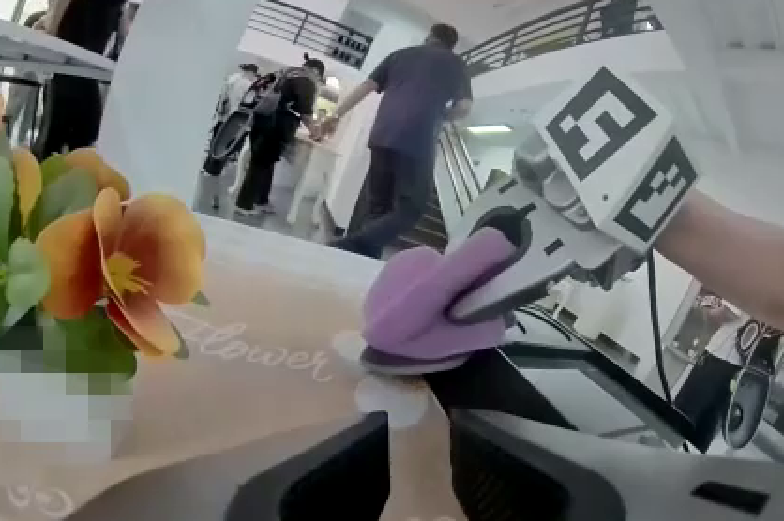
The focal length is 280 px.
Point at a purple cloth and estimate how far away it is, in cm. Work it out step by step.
Pixel: (407, 304)
Edges: (428, 248), (455, 355)
Size in pixels = sqrt((455 - 428)^2 + (355 - 248)^2) = 110 px
Actual size ≈ 8.8 cm
Distance from the camera = focal length * actual size / size in pixels = 280 * 8.8 / 110 = 22.4 cm
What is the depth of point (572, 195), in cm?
15.4
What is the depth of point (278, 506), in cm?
5.0
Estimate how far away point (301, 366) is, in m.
0.222
